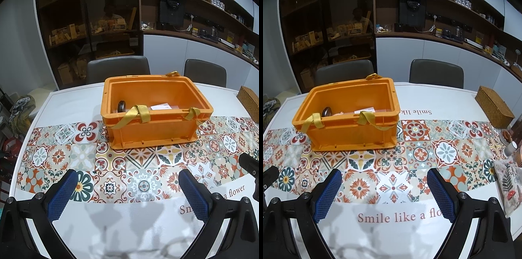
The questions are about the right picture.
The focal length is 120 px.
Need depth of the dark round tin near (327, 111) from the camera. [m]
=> 0.403
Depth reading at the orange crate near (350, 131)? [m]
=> 0.311
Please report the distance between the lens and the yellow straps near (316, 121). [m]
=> 0.252
